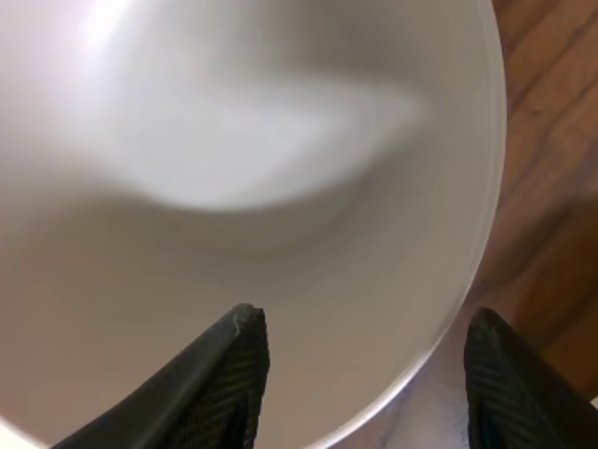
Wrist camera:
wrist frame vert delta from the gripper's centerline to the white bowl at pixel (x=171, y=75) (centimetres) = up by 1.9
